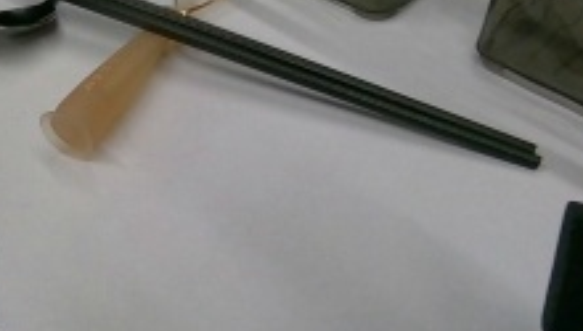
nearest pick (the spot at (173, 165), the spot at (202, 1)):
the spot at (173, 165)
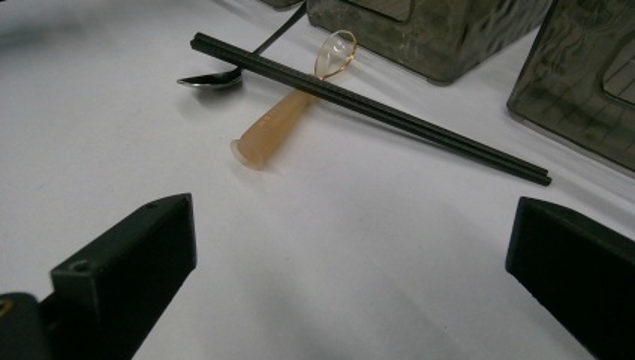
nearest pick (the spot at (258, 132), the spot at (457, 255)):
the spot at (457, 255)
